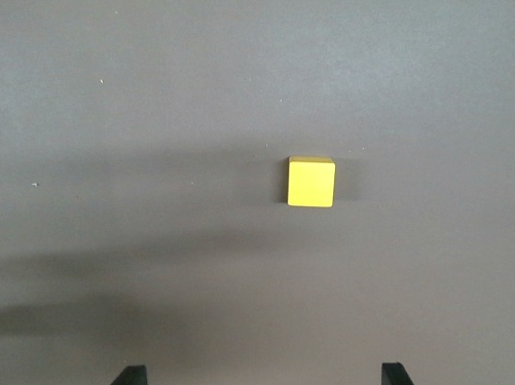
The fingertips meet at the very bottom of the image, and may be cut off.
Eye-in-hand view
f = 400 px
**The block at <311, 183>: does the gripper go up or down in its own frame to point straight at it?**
up

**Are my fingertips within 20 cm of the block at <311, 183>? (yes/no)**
no

